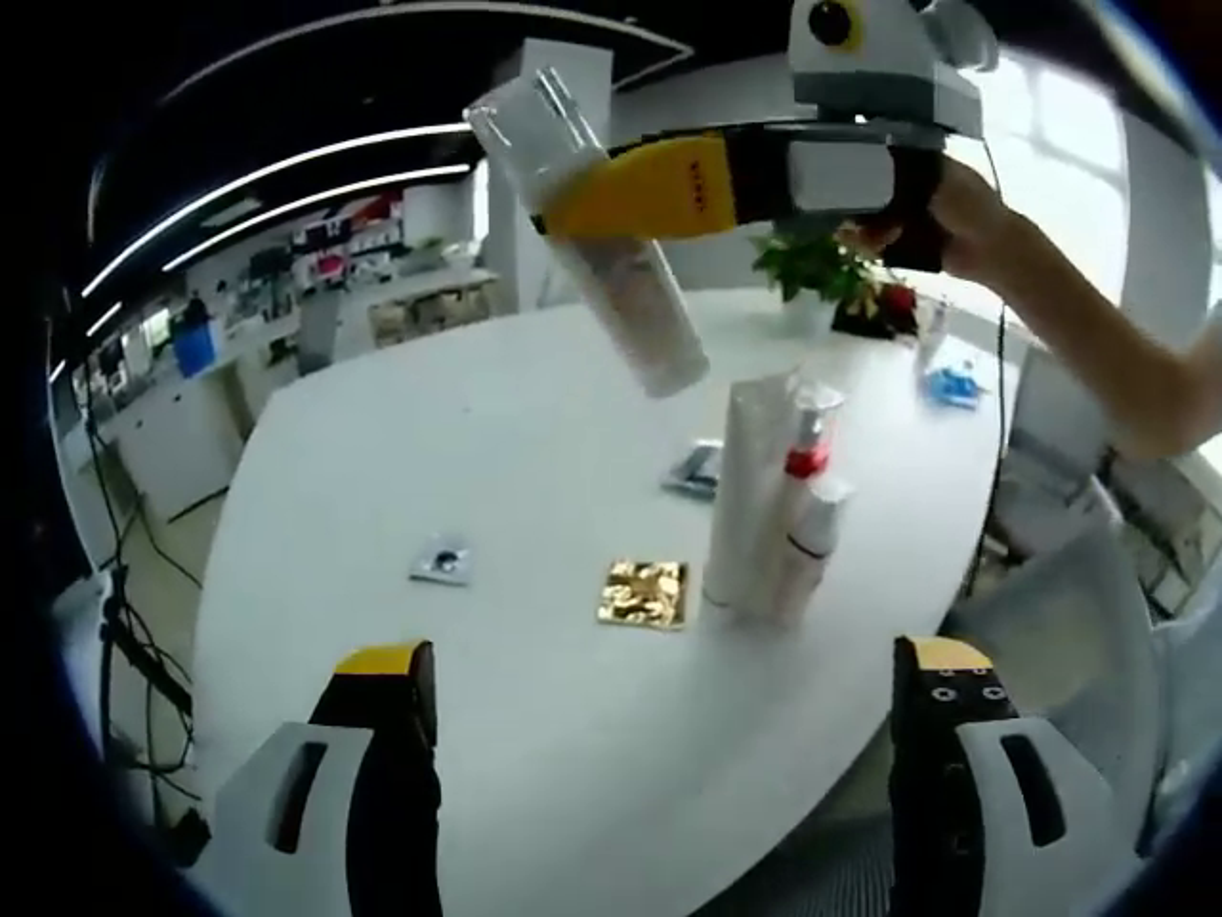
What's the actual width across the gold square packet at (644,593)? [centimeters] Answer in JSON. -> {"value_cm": 6.4}
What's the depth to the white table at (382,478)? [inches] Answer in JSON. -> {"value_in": 15.9}
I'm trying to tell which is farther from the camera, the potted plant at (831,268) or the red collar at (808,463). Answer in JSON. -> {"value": "potted plant"}
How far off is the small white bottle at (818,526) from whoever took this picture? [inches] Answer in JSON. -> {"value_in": 8.7}
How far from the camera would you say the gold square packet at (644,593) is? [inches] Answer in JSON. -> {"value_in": 11.8}
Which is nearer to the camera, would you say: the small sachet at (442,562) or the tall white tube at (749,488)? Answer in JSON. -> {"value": "tall white tube"}
